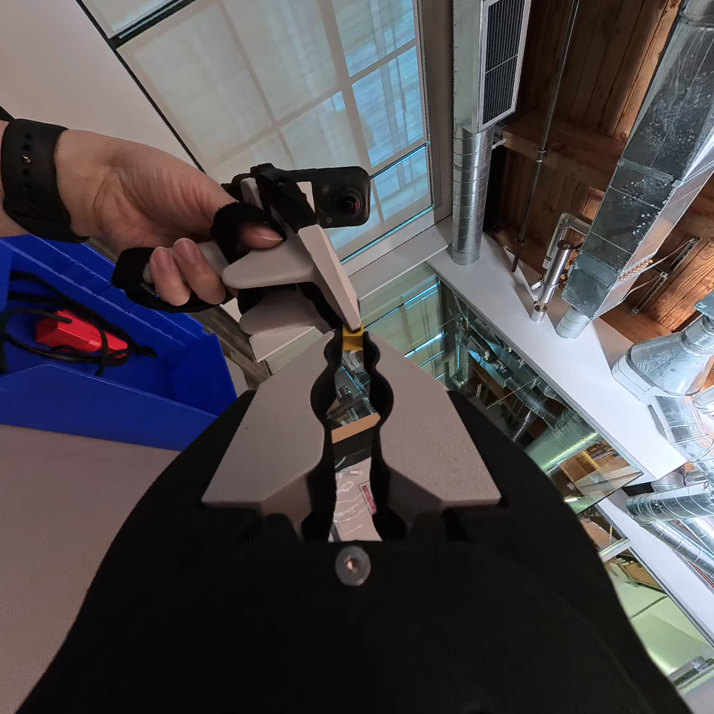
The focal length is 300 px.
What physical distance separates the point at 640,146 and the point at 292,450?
2.205 meters

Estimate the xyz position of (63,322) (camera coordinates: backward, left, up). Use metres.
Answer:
(-0.364, 0.356, 0.042)

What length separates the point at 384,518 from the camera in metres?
0.463

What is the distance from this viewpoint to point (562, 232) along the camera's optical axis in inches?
93.32

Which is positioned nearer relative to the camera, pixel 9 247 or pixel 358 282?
pixel 9 247

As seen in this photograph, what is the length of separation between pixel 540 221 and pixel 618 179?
1.733 meters

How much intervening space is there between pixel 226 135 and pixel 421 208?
221.0 cm

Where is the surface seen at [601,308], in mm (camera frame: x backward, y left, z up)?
(-2243, -1834, 363)

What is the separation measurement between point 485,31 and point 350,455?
2.514m

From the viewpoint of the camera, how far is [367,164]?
2.954 meters

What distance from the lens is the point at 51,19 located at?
157.6 cm

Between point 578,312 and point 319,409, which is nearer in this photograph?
point 319,409

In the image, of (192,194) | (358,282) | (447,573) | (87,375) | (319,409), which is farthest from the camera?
(358,282)

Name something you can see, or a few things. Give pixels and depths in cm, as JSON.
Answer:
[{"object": "blue bin", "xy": [116, 405], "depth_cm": 31.7}, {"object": "block", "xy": [352, 342], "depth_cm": 15.3}]

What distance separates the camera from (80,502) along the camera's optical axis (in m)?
0.304

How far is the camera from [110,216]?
18.6cm

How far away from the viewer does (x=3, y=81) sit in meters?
1.640

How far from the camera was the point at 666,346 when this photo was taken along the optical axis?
2.033 metres
